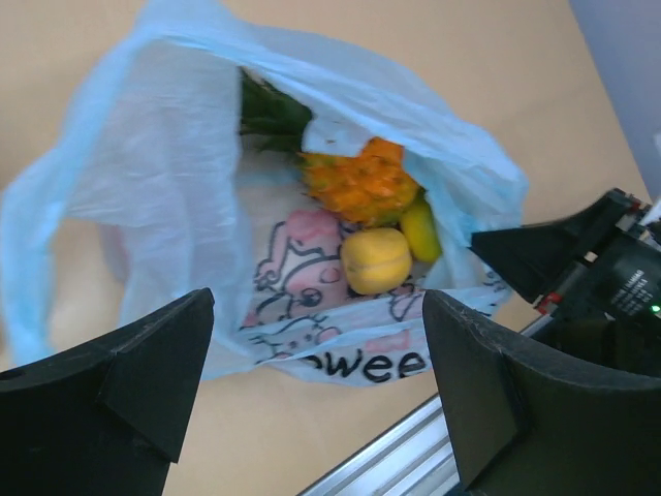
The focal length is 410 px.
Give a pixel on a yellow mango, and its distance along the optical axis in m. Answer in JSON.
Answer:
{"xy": [420, 230], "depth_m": 0.354}

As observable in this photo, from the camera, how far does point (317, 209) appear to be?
391 millimetres

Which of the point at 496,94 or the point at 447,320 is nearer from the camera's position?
the point at 447,320

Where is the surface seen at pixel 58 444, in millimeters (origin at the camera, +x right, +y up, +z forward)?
(-46, -32, 67)

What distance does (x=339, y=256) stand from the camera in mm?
393

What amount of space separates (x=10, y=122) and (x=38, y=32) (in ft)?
0.26

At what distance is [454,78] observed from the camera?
1.551 feet

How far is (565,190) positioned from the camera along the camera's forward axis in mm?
520

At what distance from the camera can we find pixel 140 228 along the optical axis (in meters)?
0.21

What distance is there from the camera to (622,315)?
27.1 cm

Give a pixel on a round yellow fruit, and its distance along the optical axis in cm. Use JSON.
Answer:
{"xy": [374, 261], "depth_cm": 35.1}

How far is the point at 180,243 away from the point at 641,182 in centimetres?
65.1

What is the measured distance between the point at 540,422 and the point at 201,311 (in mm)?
108

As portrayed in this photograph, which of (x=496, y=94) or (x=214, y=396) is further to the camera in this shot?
(x=496, y=94)

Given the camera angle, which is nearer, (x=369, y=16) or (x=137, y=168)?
(x=137, y=168)

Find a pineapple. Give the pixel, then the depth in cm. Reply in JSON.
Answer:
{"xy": [358, 183], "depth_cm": 31.9}

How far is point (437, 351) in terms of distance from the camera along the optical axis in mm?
134

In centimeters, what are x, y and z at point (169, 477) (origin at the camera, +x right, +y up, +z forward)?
(-13.1, -17.9, 32.1)

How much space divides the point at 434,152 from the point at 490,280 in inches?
5.49

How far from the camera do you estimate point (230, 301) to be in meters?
0.28
